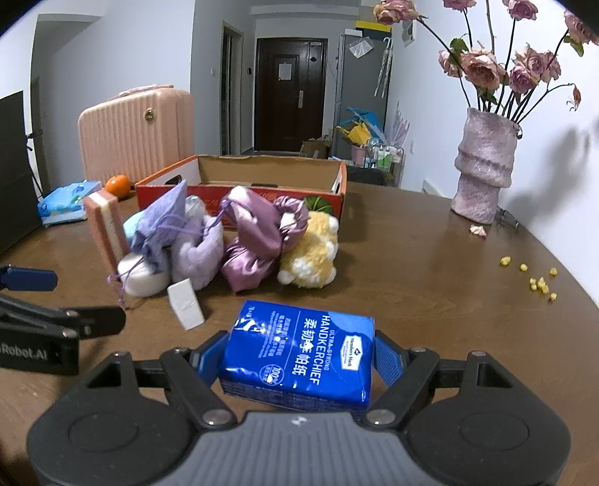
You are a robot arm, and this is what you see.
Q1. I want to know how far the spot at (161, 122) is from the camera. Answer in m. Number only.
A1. 0.490

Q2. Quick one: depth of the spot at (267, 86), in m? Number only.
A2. 3.969

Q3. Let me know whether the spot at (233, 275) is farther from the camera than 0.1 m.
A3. Yes

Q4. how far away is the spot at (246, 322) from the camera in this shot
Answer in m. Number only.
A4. 0.136

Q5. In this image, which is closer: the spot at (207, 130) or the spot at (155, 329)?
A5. spot at (155, 329)

